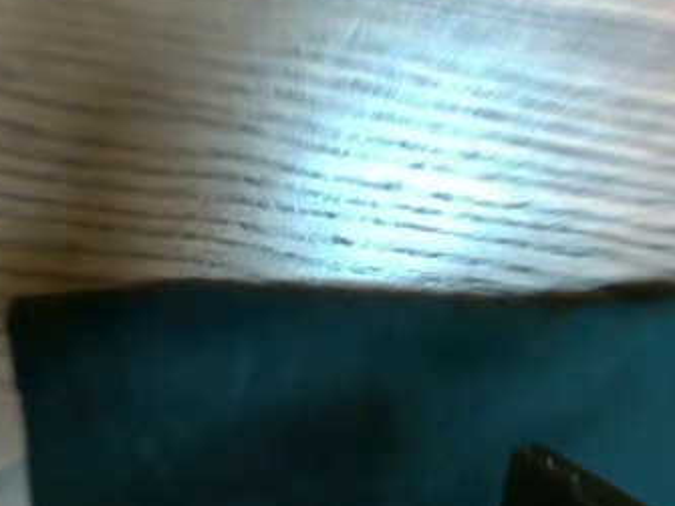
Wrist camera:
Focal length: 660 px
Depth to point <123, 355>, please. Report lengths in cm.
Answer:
12 centimeters
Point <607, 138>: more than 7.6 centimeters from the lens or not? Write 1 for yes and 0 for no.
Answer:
1
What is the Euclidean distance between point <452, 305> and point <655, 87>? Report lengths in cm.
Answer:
6 centimeters
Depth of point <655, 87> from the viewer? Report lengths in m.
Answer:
0.14 meters
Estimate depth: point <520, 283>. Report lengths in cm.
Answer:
14 centimeters
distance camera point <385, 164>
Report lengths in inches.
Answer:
5 inches
